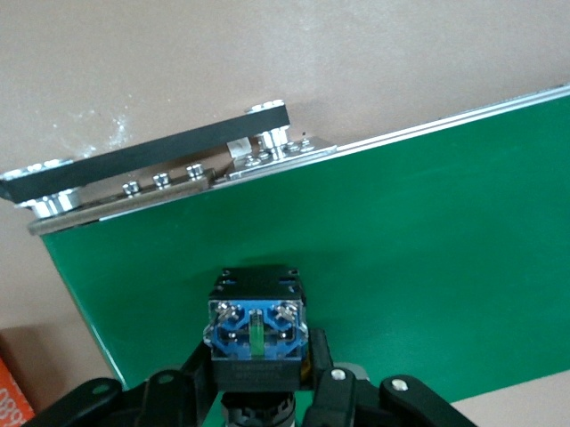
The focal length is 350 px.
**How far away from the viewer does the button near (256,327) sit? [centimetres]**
I'd say 12.4cm.

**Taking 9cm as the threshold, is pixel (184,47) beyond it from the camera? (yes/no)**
yes

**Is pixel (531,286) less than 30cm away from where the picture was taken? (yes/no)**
yes

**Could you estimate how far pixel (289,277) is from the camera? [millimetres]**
143mm, roughly.

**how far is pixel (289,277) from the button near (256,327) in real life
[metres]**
I get 0.027m.

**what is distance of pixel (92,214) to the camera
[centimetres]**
The camera is 14.5cm from pixel (92,214).

